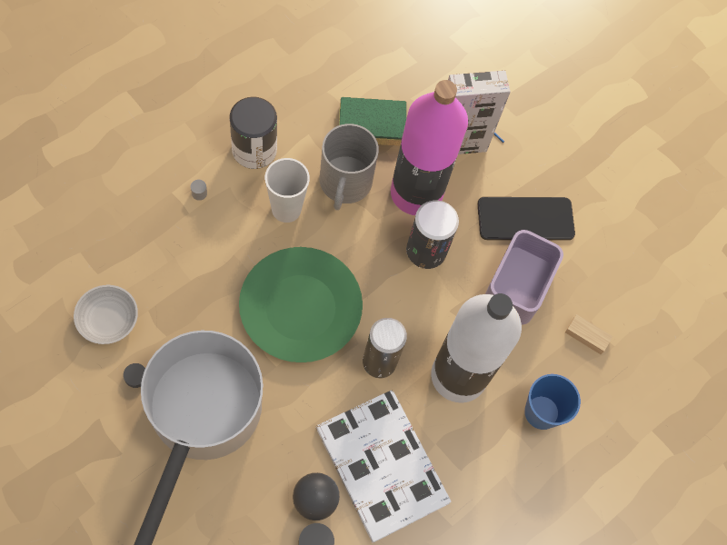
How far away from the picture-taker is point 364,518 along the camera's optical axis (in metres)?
1.45

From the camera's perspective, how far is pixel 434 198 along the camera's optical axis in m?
1.61

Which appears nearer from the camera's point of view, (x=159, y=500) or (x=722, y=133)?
(x=159, y=500)

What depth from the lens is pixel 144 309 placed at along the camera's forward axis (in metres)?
1.56

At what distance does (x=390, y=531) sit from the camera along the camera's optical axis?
4.752 ft

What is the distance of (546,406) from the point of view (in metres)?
1.55

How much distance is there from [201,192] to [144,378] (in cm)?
34.2

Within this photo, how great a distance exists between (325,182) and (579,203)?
0.43 meters

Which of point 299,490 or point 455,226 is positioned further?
point 455,226

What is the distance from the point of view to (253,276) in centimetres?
157.7

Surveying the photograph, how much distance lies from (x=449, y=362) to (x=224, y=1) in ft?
2.61

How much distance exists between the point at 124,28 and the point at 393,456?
34.19 inches

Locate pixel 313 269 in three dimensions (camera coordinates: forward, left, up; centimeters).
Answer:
(160.0, 7.8, 0.5)

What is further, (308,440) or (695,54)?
(695,54)

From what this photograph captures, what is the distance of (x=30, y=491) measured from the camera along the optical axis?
1.45m

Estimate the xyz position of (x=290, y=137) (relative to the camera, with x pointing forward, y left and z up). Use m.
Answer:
(1.696, 0.122, 0.226)

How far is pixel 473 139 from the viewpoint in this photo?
5.472 feet

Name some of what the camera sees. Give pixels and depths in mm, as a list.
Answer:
- can (253,132): 1569 mm
- bowl (105,314): 1549 mm
